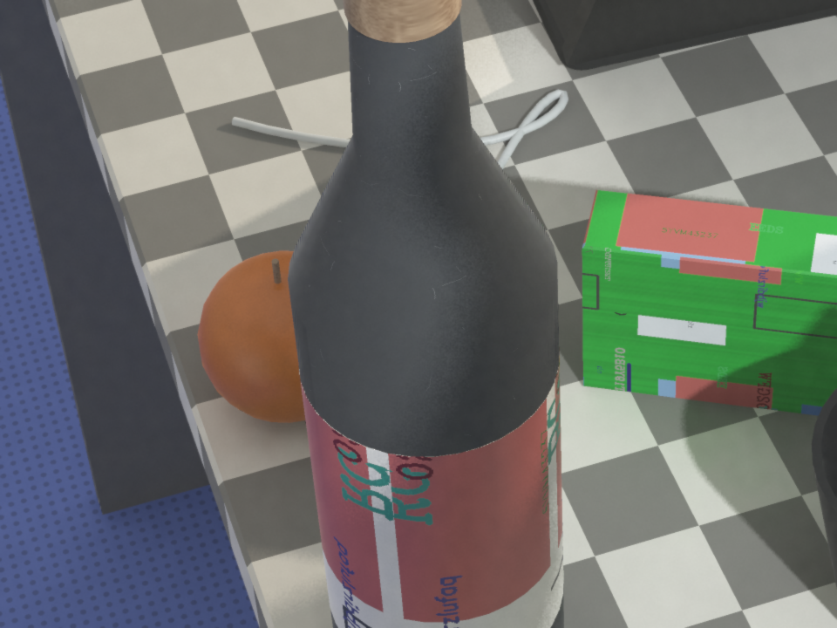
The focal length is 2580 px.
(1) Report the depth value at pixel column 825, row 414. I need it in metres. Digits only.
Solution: 0.824
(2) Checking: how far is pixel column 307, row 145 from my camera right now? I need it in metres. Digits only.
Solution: 1.033
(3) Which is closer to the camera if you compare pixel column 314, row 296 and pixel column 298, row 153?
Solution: pixel column 314, row 296
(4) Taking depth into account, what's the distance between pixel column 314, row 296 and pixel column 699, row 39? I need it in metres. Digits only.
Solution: 0.393
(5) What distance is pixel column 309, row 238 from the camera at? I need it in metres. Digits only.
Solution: 0.711
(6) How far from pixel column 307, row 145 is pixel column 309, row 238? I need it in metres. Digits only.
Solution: 0.326
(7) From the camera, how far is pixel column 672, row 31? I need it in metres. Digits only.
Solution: 1.038
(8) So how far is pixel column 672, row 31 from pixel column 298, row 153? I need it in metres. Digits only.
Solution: 0.158
